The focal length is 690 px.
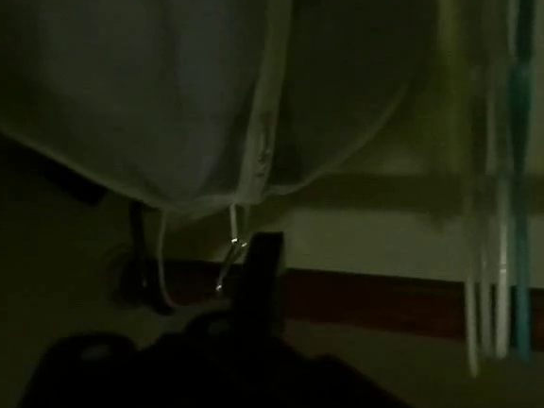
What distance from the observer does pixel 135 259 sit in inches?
22.19

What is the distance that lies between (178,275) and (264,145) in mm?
172

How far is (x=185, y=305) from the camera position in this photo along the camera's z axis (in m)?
0.577

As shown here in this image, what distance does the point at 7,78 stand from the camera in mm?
292

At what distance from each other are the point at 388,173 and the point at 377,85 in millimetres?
133

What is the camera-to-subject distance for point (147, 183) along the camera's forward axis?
0.368 m

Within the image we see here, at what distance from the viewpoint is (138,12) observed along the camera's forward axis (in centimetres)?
33.7

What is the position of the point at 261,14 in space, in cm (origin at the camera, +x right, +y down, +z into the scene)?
(-0.6, -11.3, 41.2)

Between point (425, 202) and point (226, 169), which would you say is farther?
point (425, 202)

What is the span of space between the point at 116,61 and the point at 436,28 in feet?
1.091

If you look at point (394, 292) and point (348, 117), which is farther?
point (348, 117)

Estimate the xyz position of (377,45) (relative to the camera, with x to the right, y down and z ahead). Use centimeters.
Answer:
(8.1, -12.2, 52.3)

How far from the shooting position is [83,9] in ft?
1.026

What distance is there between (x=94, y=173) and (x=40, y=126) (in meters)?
0.034

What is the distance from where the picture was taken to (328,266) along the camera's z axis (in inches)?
28.24

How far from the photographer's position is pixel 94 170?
32.6 cm

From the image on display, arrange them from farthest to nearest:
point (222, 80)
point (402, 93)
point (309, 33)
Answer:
point (402, 93), point (309, 33), point (222, 80)

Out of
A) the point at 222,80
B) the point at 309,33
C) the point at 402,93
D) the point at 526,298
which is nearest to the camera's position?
the point at 526,298

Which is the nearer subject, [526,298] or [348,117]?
[526,298]

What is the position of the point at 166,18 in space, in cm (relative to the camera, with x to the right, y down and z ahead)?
(-5.3, -9.4, 35.3)

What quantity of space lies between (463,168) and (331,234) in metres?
0.161

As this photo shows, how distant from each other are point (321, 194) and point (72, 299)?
271 mm

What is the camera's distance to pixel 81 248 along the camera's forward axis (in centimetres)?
52.8
